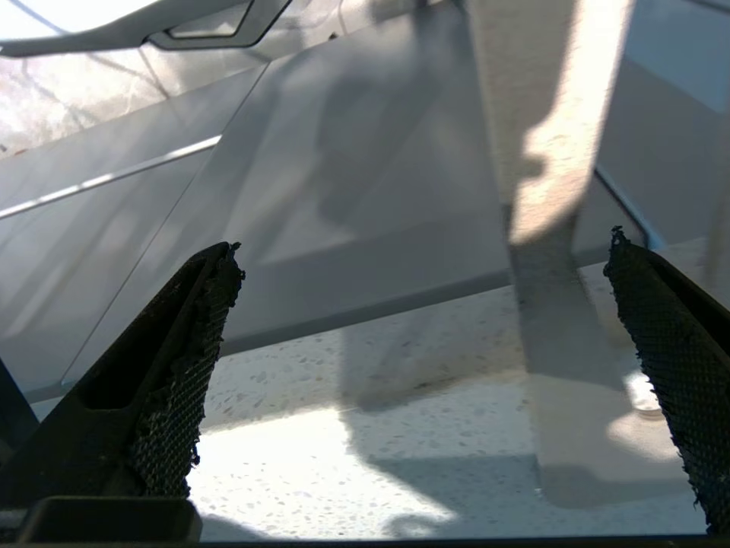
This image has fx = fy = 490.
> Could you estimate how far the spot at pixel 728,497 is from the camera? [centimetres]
Around 7.1 cm.
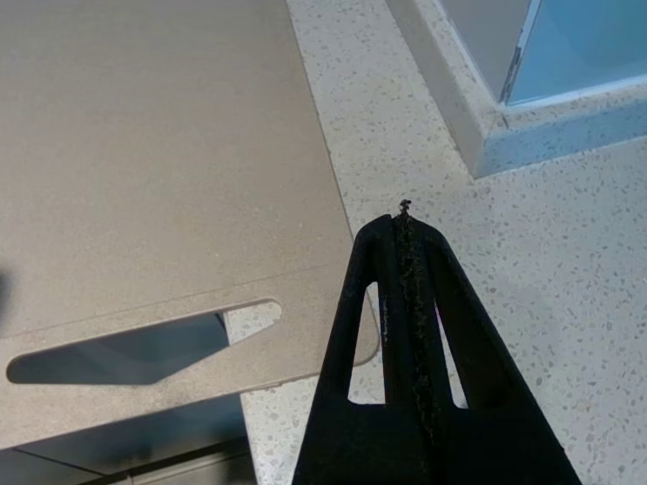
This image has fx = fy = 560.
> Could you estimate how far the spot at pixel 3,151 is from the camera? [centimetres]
Around 40.0 cm.
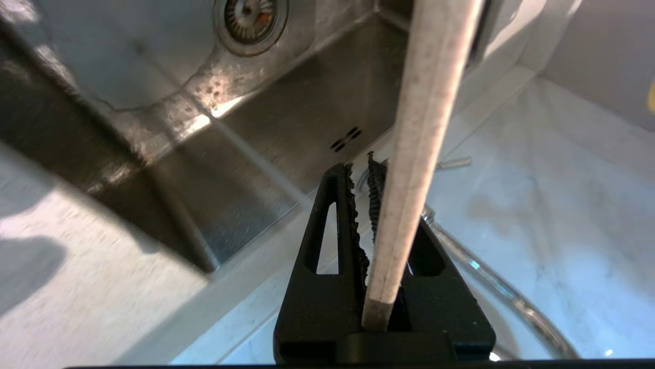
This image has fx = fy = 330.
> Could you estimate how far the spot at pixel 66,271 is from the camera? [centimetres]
Around 24.5 cm.
